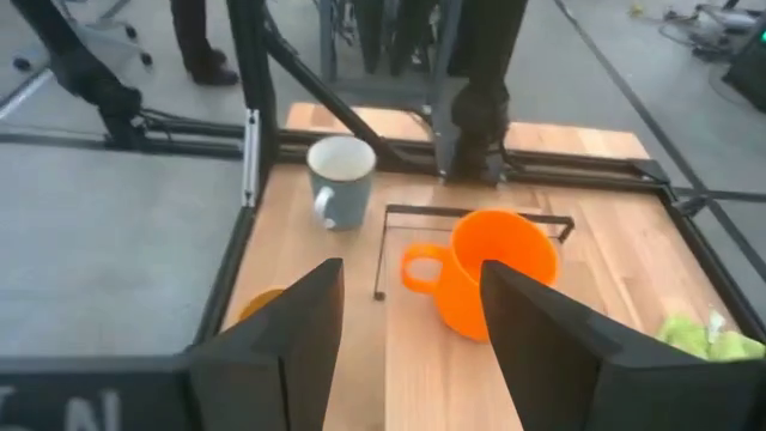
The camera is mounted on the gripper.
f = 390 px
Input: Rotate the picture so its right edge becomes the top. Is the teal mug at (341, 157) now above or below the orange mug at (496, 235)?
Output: below
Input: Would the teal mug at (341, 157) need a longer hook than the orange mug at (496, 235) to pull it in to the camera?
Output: yes
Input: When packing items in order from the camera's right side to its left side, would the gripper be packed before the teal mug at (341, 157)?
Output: yes
